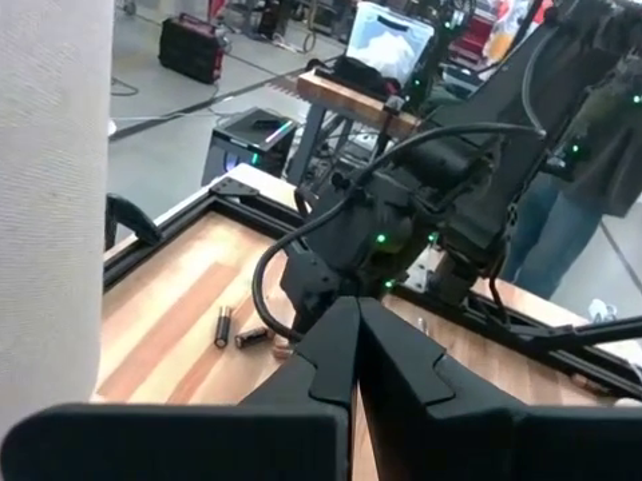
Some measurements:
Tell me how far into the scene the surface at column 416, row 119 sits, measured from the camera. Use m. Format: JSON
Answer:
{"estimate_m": 1.584}
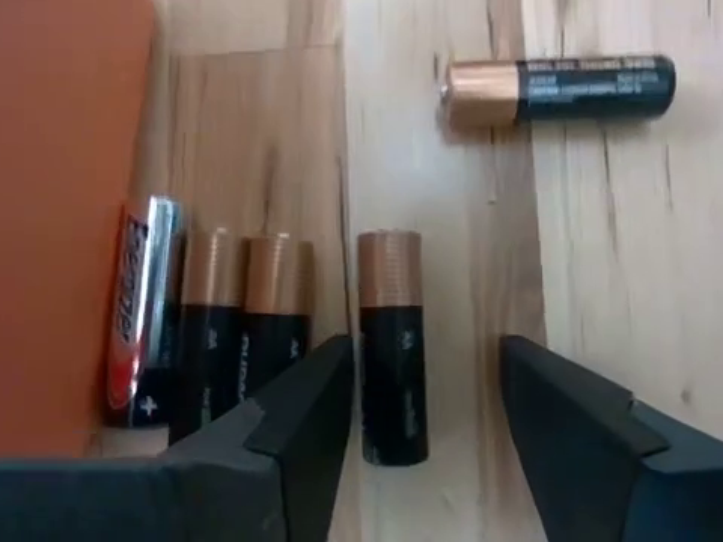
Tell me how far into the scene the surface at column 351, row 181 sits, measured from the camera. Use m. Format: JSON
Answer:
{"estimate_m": 0.115}
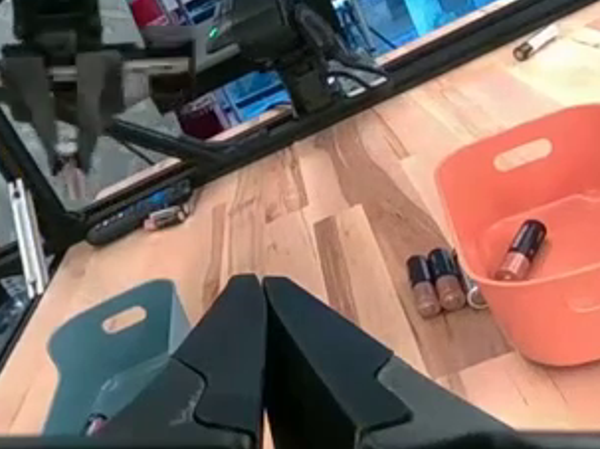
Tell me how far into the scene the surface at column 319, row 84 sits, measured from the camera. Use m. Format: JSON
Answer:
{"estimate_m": 0.737}
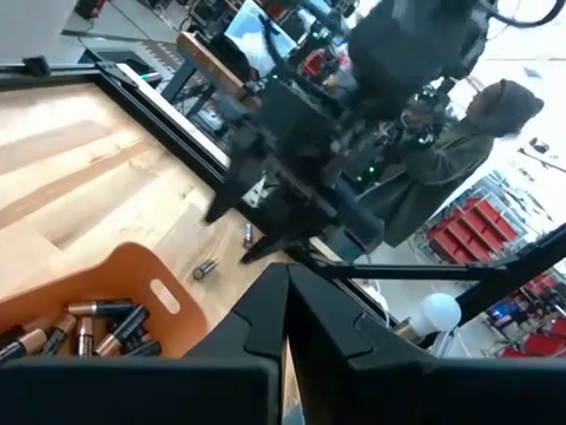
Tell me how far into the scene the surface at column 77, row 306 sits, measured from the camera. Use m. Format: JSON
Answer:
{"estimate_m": 0.270}
